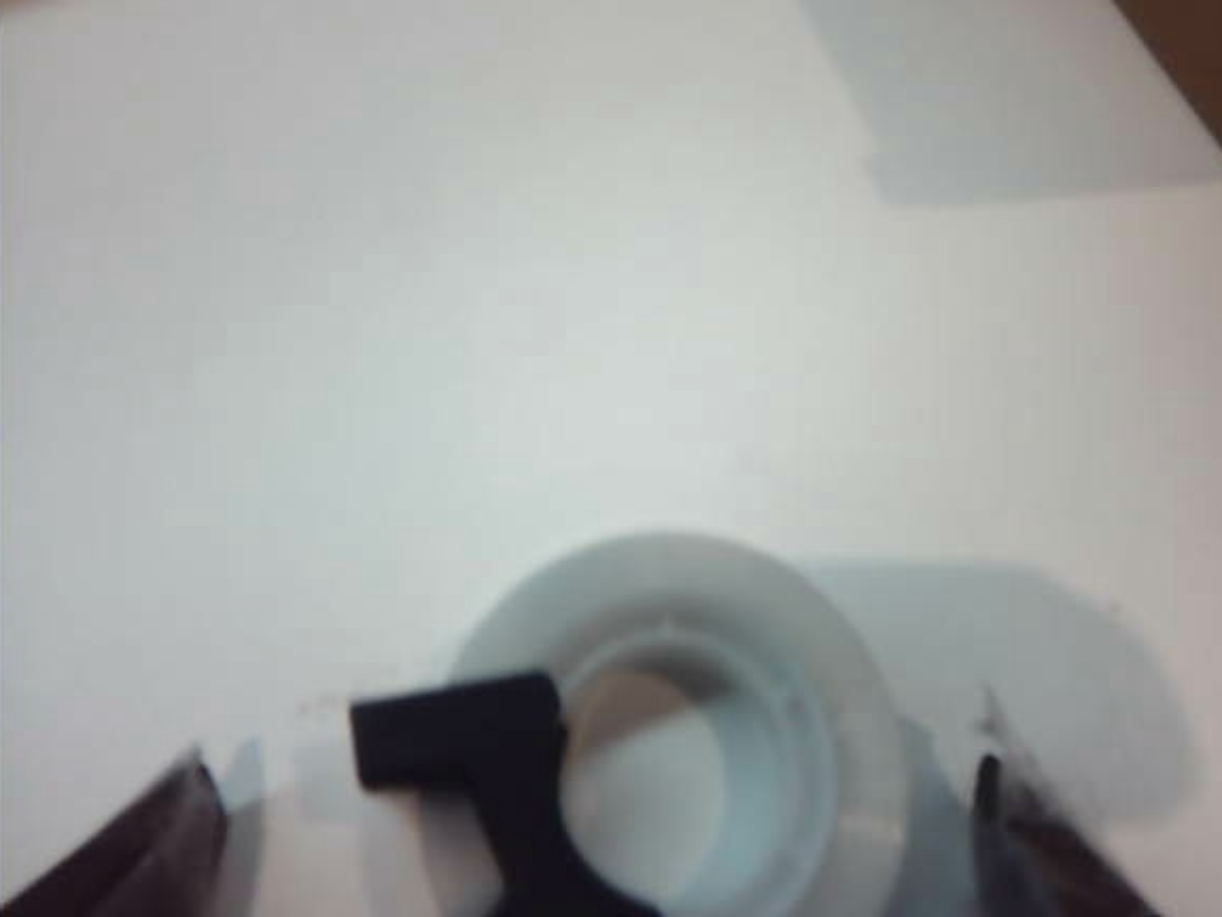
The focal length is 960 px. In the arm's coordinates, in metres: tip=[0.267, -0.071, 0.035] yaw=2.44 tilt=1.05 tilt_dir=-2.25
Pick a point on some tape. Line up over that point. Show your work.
Tape: pixel (839, 716)
Going straight down, the gripper lands at: (605, 817)
Offset right in the picture ≈ 0.025 m
Offset up in the picture ≈ 0.009 m
Picture right, in the arm's axes = (cos(yaw), sin(yaw)) = (cos(2.44), sin(2.44)) = (-0.764, 0.645)
Picture up, in the arm's axes = (-sin(yaw), cos(yaw)) = (-0.645, -0.764)
Move = offset right × picture right + offset up × picture up = 0.025 × (-0.764, 0.645) + 0.009 × (-0.645, -0.764) = (-0.025, 0.009) m
Goal = tip + move = (0.267, -0.071) + (-0.025, 0.009) = (0.242, -0.062) m
Distance to move = √((-0.025)² + 0.009²) = 0.027 m
Already lined up (within 0.02 m)? 0.027 ≥ 0.02, so no
